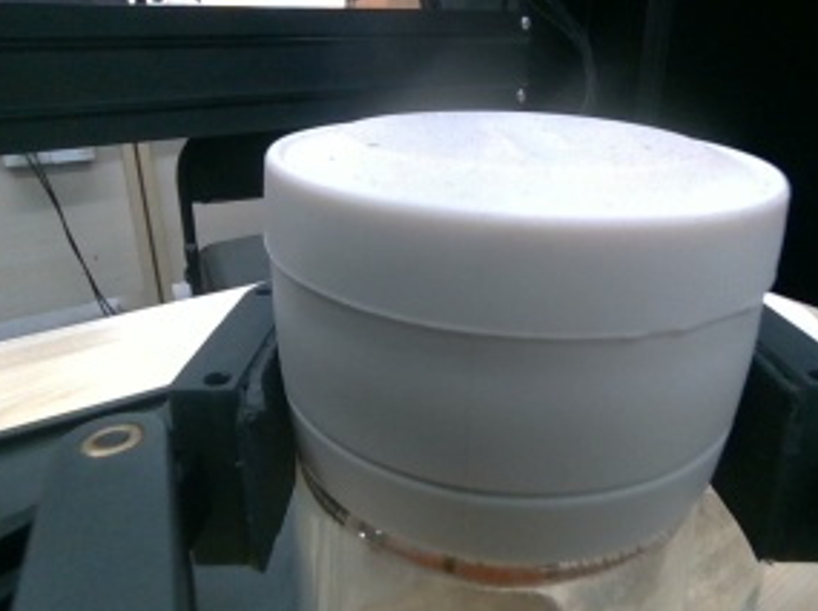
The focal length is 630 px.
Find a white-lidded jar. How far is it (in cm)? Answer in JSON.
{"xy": [526, 253], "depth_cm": 5.4}
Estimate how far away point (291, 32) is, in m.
0.30
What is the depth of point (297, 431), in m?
0.08
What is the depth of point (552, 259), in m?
0.05
